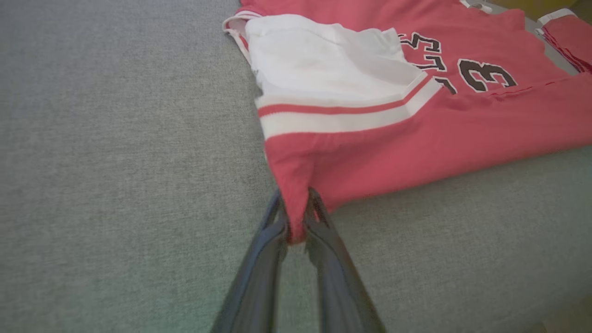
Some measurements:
distance the spot at (515, 176) to the spot at (423, 48) (metres):
0.142
less depth (the spot at (515, 176) vs the spot at (423, 48)):
spot at (515, 176)
true distance the spot at (520, 65) to the spot at (63, 76) (metres):
0.432
lens-to-spot at (63, 76) distance (metres):
0.135
the spot at (157, 92) depth (metres):
0.141
relative depth the spot at (520, 65) wrt the spot at (483, 151) (metres):
0.087
the spot at (73, 279) observed depth (metres):
0.098
